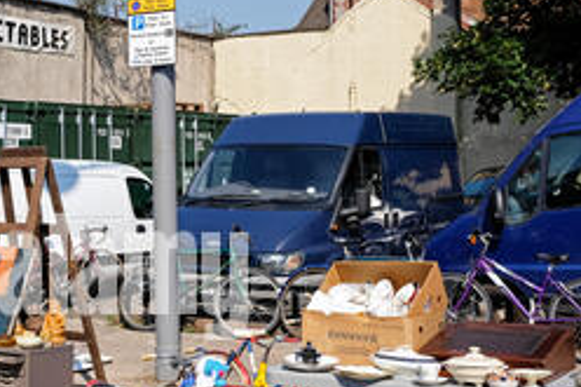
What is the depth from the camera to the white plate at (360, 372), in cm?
616.4
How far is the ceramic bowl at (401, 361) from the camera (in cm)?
620.3
